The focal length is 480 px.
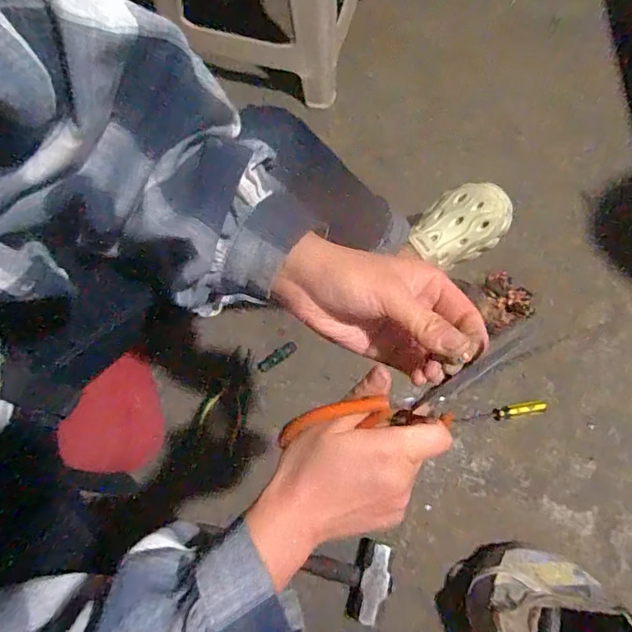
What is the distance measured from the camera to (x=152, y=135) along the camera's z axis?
35.5 centimetres

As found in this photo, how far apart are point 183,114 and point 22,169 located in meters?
0.116

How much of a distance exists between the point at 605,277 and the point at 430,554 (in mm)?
567

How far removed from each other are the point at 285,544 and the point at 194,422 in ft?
1.649

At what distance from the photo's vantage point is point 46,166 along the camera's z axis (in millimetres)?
324

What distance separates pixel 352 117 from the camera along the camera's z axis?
0.969 metres

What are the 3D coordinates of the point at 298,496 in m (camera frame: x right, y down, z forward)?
(-0.012, 0.119, 0.316)

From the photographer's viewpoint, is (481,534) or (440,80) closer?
(481,534)

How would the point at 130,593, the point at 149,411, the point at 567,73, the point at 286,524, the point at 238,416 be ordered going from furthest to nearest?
the point at 567,73 > the point at 238,416 > the point at 149,411 > the point at 286,524 > the point at 130,593

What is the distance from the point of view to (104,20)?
283 millimetres

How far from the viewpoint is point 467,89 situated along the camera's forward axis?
100.2 cm

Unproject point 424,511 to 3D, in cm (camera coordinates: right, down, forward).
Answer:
(16.6, 30.0, 73.6)

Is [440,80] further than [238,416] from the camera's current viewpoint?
Yes

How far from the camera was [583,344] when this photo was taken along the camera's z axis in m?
0.823

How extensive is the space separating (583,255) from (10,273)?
2.958 ft

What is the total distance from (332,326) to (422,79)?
882 mm

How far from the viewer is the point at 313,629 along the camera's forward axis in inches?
26.63

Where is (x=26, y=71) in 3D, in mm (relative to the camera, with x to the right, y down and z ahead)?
(-170, -143, 281)

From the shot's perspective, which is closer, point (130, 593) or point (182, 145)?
point (130, 593)

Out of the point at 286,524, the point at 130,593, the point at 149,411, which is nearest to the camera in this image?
the point at 130,593

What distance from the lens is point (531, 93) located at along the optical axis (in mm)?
999

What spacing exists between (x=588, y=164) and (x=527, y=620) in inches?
31.40

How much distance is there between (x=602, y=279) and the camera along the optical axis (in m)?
0.858
